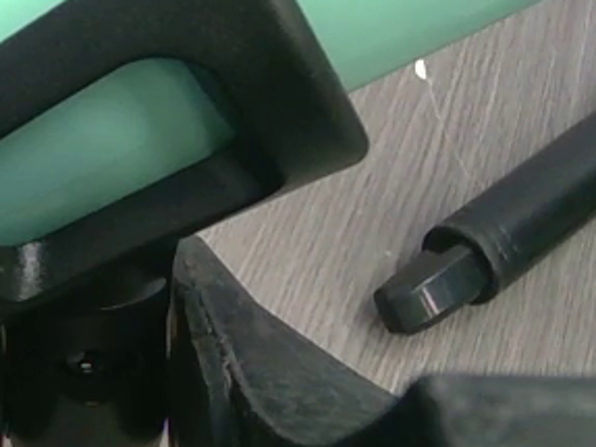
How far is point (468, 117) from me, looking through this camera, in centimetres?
40.8 cm or so.
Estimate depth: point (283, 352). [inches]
3.8 in.
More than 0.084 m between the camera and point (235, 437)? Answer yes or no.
no
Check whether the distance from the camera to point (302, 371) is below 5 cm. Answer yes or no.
no
